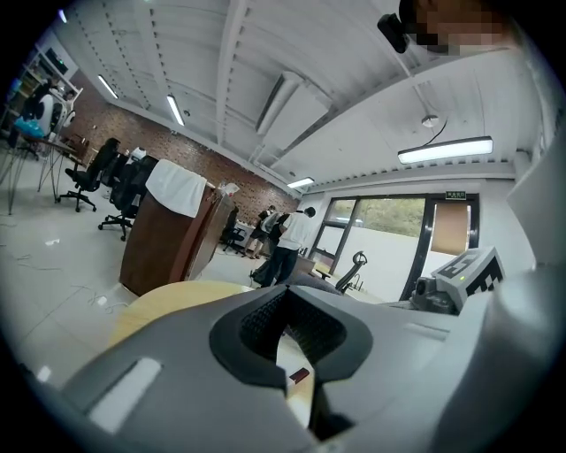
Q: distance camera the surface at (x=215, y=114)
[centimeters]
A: 243.1 cm
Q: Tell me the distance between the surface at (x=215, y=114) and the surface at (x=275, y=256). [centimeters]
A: 343.2 cm
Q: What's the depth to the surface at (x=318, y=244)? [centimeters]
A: 369.4 cm
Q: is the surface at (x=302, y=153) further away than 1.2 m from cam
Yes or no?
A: Yes
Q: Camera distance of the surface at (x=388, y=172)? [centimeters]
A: 214.3 cm
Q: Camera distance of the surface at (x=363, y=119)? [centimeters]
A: 146.7 cm
